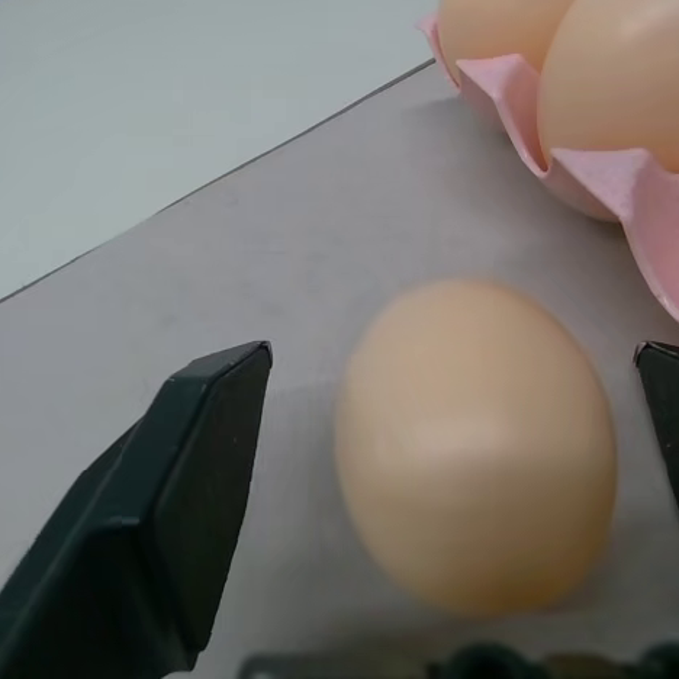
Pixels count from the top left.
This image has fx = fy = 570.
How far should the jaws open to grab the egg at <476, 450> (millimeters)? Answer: Maybe 39 millimeters.
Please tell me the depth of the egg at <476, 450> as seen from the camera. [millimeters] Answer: That's 72 millimeters.
